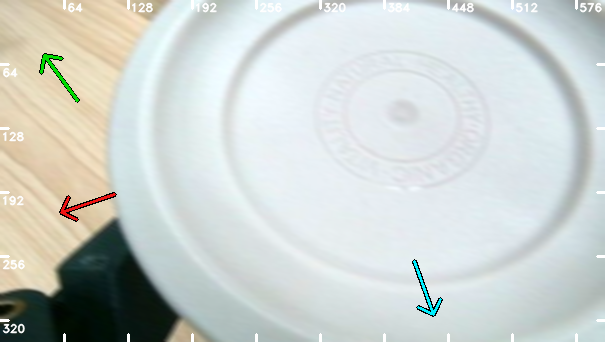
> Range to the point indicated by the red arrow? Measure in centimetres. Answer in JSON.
{"estimate_cm": 18}
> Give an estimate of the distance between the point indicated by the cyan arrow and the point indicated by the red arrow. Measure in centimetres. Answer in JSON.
{"estimate_cm": 17}
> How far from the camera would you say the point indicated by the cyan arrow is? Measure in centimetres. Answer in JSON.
{"estimate_cm": 6}
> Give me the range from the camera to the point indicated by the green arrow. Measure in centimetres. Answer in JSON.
{"estimate_cm": 24}
